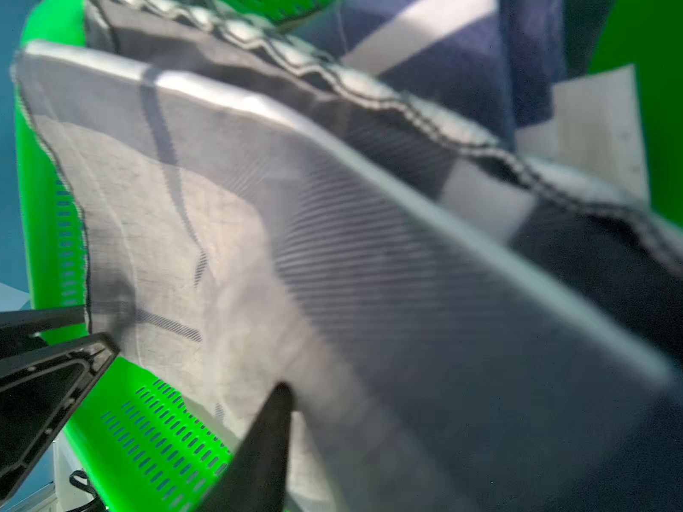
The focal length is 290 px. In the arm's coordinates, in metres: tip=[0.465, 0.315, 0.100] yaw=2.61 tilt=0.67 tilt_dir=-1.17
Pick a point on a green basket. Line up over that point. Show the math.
Green basket: pixel (153, 457)
Spot straight below the gripper: (325, 411)
Offset right in the picture: about -0.159 m
Offset up in the picture: about -0.100 m
Picture right, in the arm's axes = (cos(yaw), sin(yaw)) = (cos(2.61), sin(2.61)) = (-0.862, 0.507)
Picture up, in the arm's axes = (-sin(yaw), cos(yaw)) = (-0.507, -0.862)
Move = offset right * picture right + offset up * picture up = -0.159 * (-0.862, 0.507) + (-0.100) * (-0.507, -0.862) = (0.188, 0.006) m
Goal = tip + move = (0.465, 0.315) + (0.188, 0.006) = (0.653, 0.321) m
Distance to move = sqrt(0.188^2 + 0.006^2) = 0.188 m
Lined up before the move (within 0.02 m)? 0.188 >= 0.02, so no
